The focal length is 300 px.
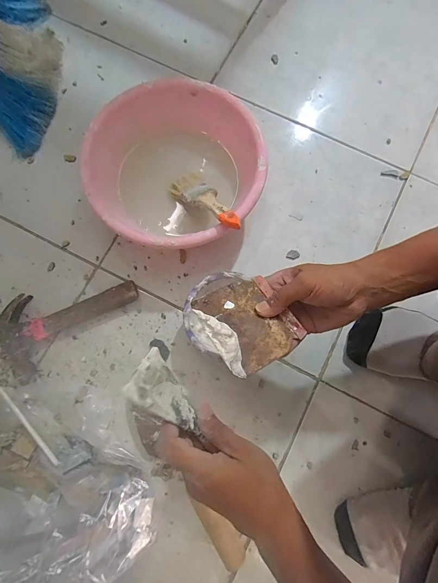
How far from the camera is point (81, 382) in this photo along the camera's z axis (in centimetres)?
46.9

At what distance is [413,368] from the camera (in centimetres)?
44.4

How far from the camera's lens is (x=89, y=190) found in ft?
1.467

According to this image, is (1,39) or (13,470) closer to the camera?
(13,470)

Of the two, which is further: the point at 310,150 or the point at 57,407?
the point at 310,150

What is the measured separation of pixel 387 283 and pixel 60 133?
59.2cm

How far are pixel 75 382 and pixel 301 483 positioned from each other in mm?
370

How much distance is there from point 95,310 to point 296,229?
35.6 centimetres

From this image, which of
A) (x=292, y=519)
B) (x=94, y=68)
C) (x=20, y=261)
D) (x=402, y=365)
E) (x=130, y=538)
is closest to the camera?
(x=292, y=519)

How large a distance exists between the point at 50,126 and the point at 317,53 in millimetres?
522

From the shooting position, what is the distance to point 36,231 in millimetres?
521

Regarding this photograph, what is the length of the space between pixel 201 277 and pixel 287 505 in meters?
0.333

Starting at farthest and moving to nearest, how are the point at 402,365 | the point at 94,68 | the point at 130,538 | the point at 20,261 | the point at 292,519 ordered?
the point at 94,68 > the point at 20,261 > the point at 402,365 > the point at 130,538 > the point at 292,519

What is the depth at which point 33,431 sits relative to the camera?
433mm

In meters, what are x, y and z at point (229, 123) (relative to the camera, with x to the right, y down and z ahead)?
(0.018, -0.279, 0.507)

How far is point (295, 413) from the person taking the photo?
1.536 ft

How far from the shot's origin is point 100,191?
0.458 metres

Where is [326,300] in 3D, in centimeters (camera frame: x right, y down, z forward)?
(11.5, 1.0, 32.5)

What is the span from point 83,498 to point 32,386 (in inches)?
7.12

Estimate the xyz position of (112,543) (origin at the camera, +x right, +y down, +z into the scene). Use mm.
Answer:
(-137, 323, 391)

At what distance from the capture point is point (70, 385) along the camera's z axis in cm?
46.6

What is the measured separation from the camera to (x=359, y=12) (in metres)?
0.594

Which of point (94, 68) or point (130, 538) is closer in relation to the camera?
point (130, 538)
